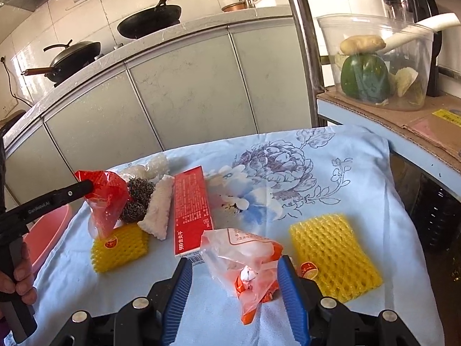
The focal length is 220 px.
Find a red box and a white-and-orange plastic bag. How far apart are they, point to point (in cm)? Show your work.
Red box: pixel (193, 217), depth ≈ 21.9 cm
White-and-orange plastic bag: pixel (242, 260), depth ≈ 14.7 cm
Difference across the image ≈ 5.4 cm
Depth difference = 21.9 - 14.7 = 7.2 cm
Distance = √(difference across the image² + depth difference²) = √(5.4² + 7.2²) = 9.0 cm
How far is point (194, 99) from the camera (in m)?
0.74
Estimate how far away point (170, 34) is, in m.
0.55
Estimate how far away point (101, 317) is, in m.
0.07
